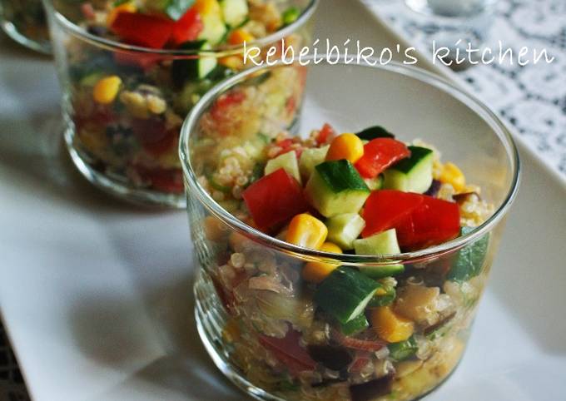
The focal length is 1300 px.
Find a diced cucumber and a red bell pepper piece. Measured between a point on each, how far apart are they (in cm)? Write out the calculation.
Diced cucumber: pixel (336, 188), depth ≈ 31.3 cm
Red bell pepper piece: pixel (275, 200), depth ≈ 32.1 cm
Offset in the image plane ≈ 1.5 cm
Depth offset = 32.1 - 31.3 = 0.8 cm
Distance = sqrt(offset in the image plane^2 + depth offset^2) = sqrt(1.5^2 + 0.8^2) = 1.7 cm
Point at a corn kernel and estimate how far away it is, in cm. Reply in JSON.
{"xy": [390, 325], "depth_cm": 29.9}
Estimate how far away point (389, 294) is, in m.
0.297
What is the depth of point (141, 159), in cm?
38.5
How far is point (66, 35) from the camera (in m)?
0.382
